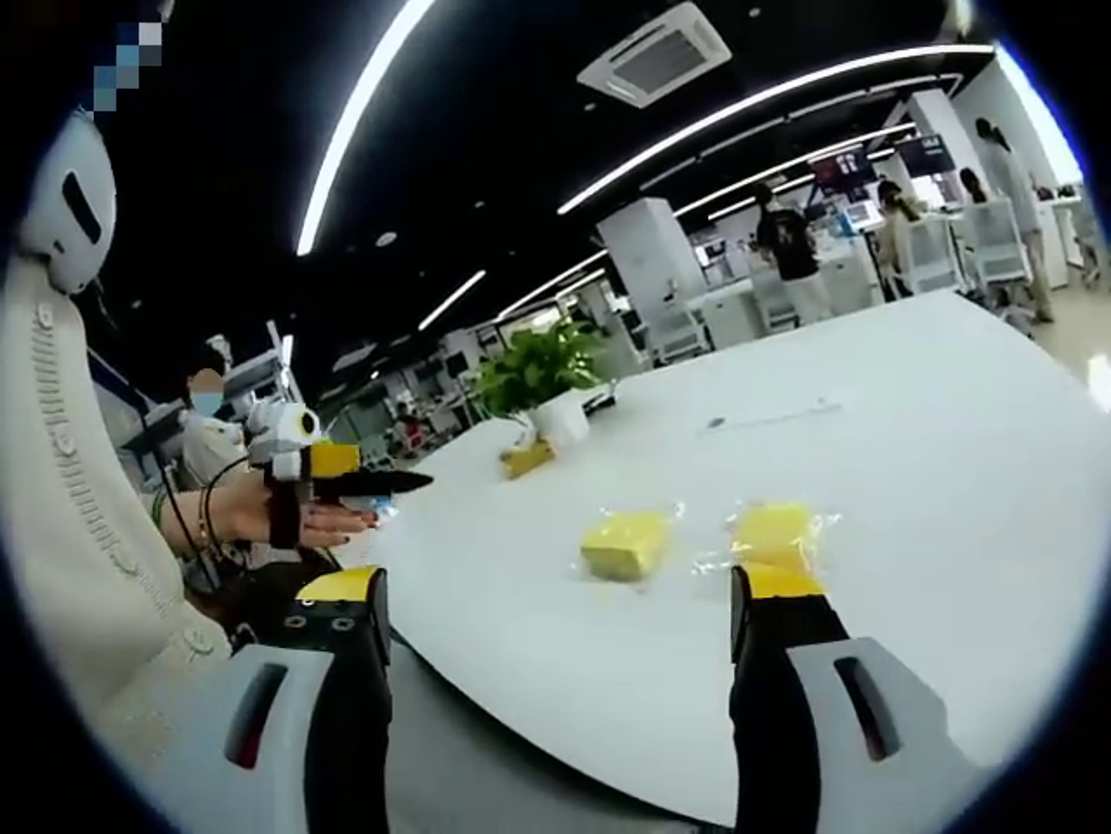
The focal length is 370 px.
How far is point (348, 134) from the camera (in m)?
1.332
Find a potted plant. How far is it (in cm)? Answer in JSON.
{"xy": [533, 377], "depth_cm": 87.6}
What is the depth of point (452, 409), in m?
6.032
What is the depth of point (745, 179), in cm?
485.6
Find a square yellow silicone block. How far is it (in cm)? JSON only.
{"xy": [622, 548], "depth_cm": 37.9}
